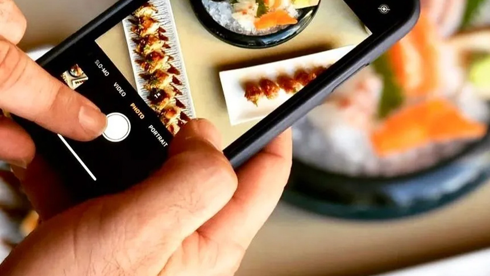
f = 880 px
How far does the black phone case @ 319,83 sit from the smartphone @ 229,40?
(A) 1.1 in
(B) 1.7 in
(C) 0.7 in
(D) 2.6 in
(B) 1.7 in
